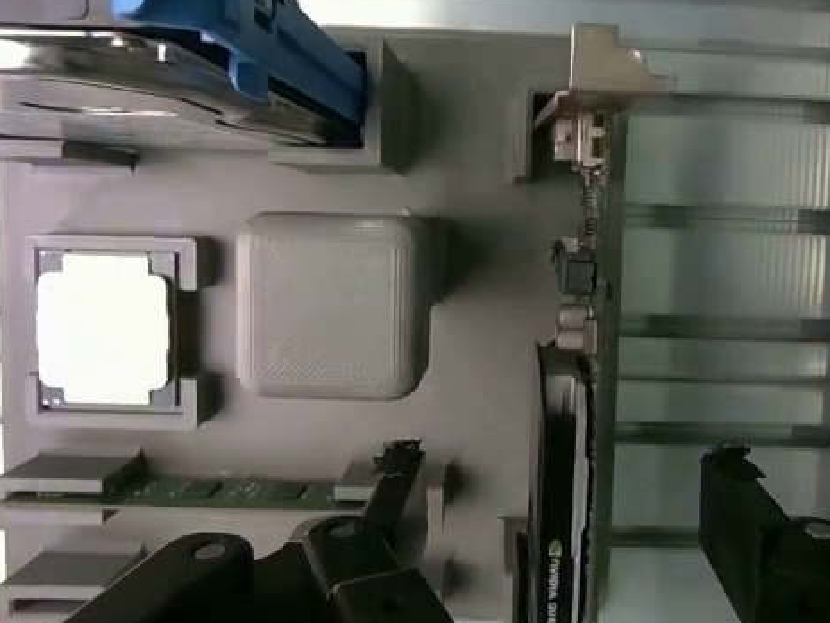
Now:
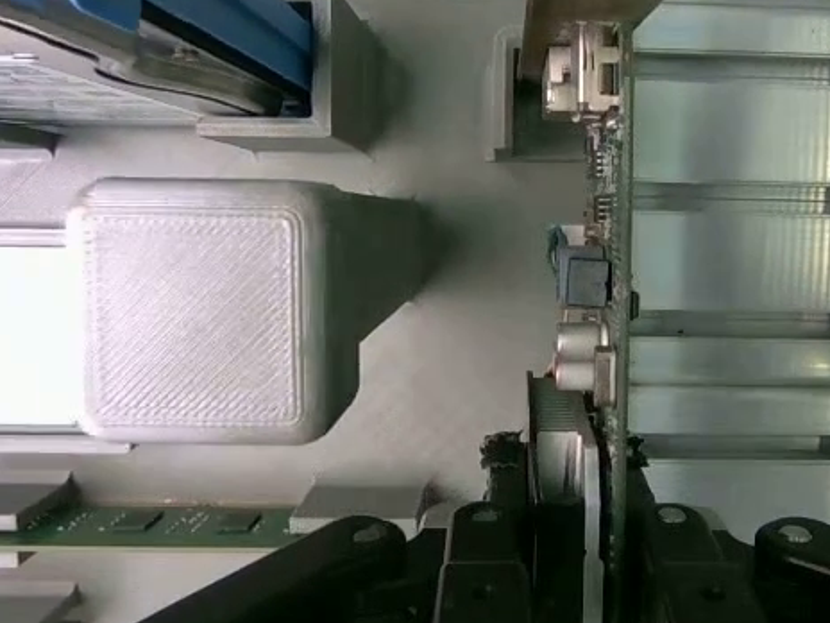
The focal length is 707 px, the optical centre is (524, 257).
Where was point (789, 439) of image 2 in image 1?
[765, 428]
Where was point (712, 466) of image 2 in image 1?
[697, 450]
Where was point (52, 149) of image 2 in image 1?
[132, 167]
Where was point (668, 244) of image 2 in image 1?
[659, 257]
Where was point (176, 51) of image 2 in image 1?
[273, 103]
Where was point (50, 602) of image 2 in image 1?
[121, 558]
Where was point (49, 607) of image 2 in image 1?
[121, 562]
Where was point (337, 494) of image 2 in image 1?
[371, 470]
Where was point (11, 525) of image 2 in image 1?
[98, 488]
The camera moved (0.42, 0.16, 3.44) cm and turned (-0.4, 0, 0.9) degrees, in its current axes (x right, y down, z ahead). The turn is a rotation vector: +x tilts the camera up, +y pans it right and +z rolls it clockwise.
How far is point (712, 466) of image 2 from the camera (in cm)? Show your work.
Match in image 1: (697, 450)
Lens distortion: small
Without the rotation = (697, 450) rotated by (0.4, 0, -0.9) degrees = (700, 442)
Shift in y = 442 − 466 = -24 px
Pixels from centre = 442 − 257 = 185 px
Depth = (focal length × move down − pixels from centre × move ahead) / shift = (707 × 0.16 − 185 × 3.44) / (-24) = (113.12 − 636.4) / (-24) = -523.28 / (-24) = 21.8 cm
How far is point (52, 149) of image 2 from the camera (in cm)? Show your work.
Match in image 1: (132, 167)
Lens distortion: small
Without the rotation = (132, 167) rotated by (0.4, 0, -0.9) degrees = (130, 168)
Shift in x = 130 − 52 = 78 px
Pixels from centre = 130 − 524 = -394 px
Depth = (focal length × move right − pixels from centre × move ahead) / shift = (707 × 0.42 − (-394) × 3.44) / 78 = (296.94 − (-1355.36)) / 78 = 1652.3 / 78 = 21.2 cm
